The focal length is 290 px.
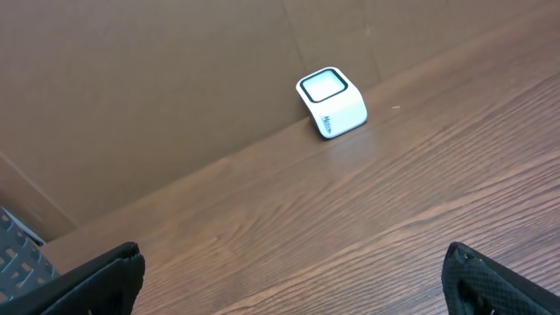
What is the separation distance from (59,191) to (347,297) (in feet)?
2.28

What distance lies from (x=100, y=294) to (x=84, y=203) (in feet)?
2.39

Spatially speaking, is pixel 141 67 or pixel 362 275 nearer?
pixel 362 275

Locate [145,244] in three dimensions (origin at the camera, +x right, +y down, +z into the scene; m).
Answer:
(-0.223, 0.141, 0.463)

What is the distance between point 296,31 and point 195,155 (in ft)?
1.13

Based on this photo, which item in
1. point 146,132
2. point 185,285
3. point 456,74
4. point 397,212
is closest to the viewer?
point 397,212

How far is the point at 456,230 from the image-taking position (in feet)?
0.87

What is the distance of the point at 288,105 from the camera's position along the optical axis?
0.62m

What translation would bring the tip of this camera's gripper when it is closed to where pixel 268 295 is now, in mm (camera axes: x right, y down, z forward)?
(-13, 106, 194)

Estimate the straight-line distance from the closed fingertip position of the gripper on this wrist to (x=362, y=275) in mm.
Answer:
201

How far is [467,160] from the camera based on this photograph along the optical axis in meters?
0.33

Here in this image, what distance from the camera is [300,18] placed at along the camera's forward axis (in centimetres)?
55.0

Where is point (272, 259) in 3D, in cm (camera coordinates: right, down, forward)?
(-1.0, 11.6, 32.7)

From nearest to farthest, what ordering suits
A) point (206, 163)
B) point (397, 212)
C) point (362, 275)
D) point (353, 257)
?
point (362, 275) → point (353, 257) → point (397, 212) → point (206, 163)

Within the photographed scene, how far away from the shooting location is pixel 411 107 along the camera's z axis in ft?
1.59

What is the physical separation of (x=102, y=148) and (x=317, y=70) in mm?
491

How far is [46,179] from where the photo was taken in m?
0.63

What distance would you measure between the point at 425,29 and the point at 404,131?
31.0cm

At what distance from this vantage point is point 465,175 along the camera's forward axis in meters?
0.32

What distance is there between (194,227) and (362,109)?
1.114 feet

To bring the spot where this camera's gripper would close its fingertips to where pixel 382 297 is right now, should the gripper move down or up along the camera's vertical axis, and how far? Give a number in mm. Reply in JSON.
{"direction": "down", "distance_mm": 85}

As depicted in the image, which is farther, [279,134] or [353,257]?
[279,134]

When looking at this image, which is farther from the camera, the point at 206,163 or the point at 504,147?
the point at 206,163

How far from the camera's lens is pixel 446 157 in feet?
1.15

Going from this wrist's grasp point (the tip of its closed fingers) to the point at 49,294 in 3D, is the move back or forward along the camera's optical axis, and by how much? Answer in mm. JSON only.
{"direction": "back", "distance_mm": 34}

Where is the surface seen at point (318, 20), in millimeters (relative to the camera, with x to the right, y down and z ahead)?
(73, -272, 556)

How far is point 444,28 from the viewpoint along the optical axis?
605mm
